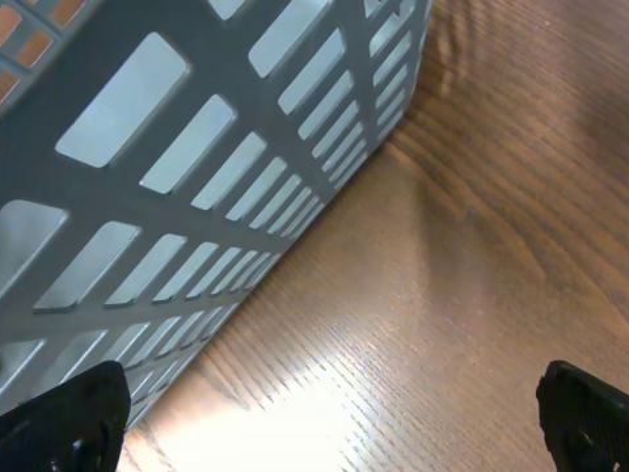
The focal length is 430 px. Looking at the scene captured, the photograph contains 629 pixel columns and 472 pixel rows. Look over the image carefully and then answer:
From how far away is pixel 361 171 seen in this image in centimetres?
28.1

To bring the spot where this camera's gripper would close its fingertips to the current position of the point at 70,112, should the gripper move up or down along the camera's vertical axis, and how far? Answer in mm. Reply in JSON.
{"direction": "up", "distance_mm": 53}

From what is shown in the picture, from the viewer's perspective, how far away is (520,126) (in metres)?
0.261

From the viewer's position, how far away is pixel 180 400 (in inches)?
11.21

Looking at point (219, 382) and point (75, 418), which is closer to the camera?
point (75, 418)

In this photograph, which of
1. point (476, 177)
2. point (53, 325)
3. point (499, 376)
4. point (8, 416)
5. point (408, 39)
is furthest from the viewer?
point (476, 177)

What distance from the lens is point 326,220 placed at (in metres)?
0.281

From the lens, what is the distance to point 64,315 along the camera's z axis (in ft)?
0.337

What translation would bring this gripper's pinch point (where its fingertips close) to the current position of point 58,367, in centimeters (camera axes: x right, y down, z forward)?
(-7.2, 0.2, 2.3)

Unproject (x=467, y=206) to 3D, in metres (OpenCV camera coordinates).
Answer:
(0.095, -0.018, 0.262)

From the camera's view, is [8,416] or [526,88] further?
[526,88]

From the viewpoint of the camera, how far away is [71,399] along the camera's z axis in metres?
0.081

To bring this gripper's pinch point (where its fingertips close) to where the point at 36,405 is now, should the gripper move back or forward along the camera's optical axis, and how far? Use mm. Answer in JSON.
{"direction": "back", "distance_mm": 19}

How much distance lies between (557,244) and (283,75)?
0.696 ft

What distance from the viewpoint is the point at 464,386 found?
0.807ft

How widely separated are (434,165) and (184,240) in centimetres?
19.0

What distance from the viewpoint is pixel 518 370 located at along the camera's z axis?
9.47 inches

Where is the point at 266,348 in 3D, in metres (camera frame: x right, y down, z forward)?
(-0.031, 0.072, 0.276)

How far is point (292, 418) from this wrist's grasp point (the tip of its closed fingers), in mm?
189

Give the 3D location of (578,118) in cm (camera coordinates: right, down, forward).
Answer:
(16.2, -7.2, 25.4)

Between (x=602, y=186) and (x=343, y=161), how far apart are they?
162 mm

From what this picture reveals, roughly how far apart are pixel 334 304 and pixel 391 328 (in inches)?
1.50

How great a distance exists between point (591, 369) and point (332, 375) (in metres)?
0.149

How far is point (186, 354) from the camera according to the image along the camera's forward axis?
23.3cm

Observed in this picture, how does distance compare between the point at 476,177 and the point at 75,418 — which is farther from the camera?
the point at 476,177

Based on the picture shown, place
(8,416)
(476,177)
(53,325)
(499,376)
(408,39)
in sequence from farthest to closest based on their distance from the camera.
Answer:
1. (476,177)
2. (499,376)
3. (408,39)
4. (53,325)
5. (8,416)
